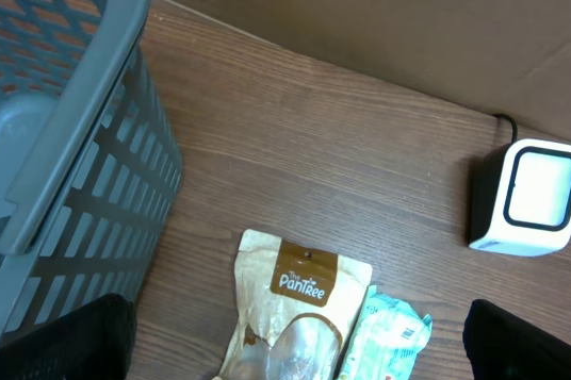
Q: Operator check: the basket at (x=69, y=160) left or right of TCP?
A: Measured against the claw, the basket lies left.
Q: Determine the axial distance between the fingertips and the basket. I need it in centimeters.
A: The along-axis distance from the fingertips to the basket works out to 5.6 cm.
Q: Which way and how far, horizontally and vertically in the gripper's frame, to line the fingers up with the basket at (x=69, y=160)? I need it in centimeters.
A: The sideways and vertical offset from the gripper's axis to the basket at (x=69, y=160) is 8.8 cm to the left and 2.4 cm up.
